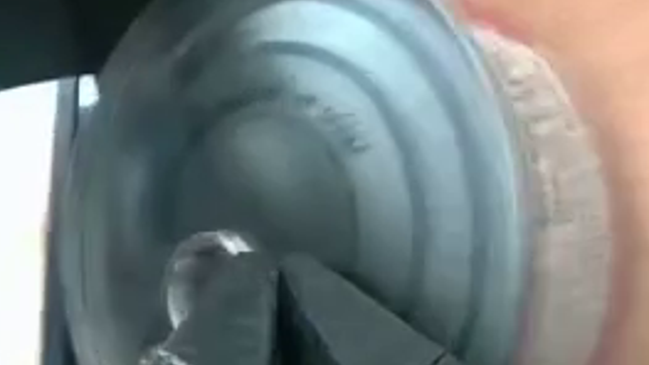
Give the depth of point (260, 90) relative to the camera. 12.6 cm
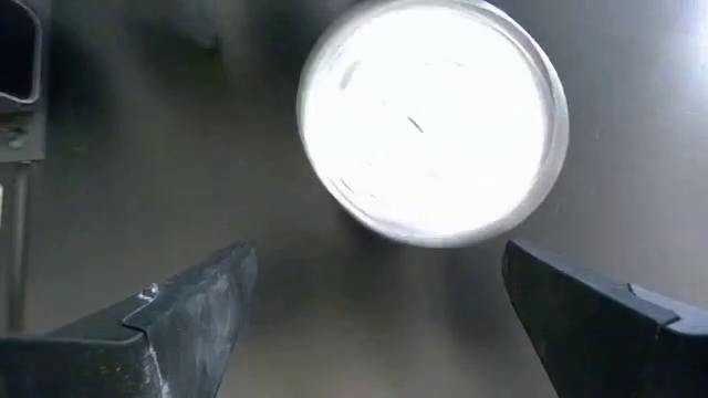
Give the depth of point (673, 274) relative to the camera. 14.3 cm
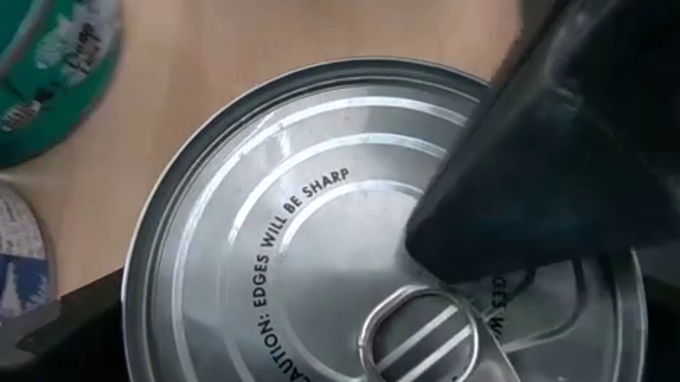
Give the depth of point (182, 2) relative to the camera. 15.6 cm
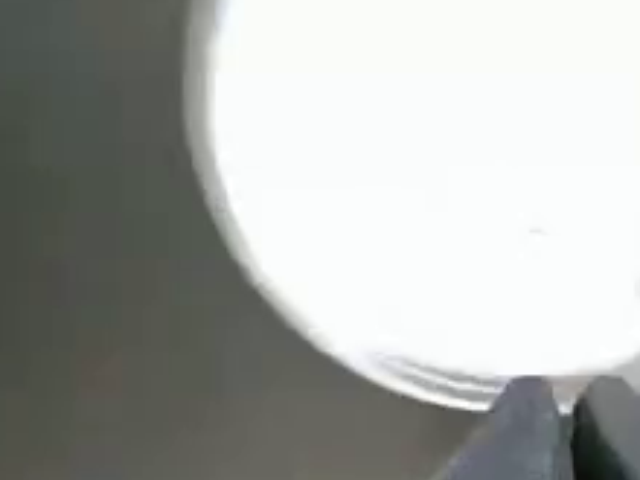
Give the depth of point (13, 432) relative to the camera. 19.9 cm
